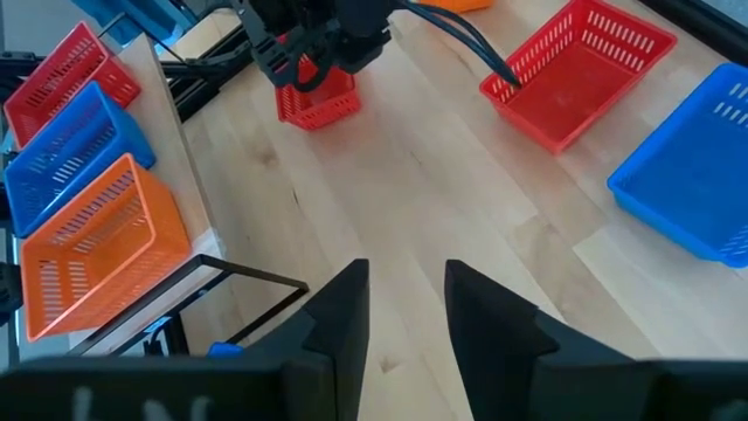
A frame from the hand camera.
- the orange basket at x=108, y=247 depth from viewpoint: 407 mm.
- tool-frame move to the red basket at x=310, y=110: Left 94 mm, up 2 mm, forward 419 mm.
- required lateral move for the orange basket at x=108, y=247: Left.
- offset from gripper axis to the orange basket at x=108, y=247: Left 300 mm, down 126 mm.
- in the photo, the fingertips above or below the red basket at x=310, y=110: Below.
